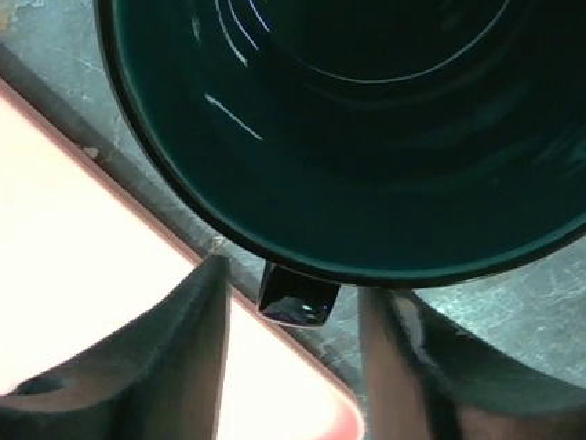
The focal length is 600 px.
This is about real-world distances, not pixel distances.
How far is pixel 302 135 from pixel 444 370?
6.8 centimetres

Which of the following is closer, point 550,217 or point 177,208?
point 550,217

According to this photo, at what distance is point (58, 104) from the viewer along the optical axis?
0.19m

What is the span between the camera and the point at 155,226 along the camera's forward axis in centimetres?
21.4

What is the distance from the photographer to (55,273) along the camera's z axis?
233 mm

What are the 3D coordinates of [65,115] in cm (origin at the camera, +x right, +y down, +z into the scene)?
(-7.5, -3.5, 19.6)

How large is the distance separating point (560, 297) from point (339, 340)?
0.09m

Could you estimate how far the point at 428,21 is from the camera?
0.15m

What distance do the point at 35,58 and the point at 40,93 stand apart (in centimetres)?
1.2

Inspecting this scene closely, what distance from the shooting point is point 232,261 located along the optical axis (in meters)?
0.23

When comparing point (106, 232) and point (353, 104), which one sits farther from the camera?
point (106, 232)

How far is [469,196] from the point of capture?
113 mm

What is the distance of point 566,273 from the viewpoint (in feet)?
0.73

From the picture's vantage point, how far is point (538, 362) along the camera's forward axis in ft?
0.82

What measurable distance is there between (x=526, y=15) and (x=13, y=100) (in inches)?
6.05

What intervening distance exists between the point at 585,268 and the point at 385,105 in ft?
0.40

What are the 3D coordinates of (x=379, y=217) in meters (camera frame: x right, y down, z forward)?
(0.016, -0.001, 0.113)

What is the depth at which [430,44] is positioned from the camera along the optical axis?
0.15 meters

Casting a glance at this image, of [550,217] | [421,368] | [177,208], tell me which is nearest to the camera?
[421,368]

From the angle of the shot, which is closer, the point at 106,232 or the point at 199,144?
the point at 199,144

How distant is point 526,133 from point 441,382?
64 millimetres

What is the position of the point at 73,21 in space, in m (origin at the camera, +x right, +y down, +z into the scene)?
(-0.066, -0.060, 0.177)

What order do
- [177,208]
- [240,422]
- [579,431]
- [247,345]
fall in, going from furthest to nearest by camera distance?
[240,422], [247,345], [177,208], [579,431]
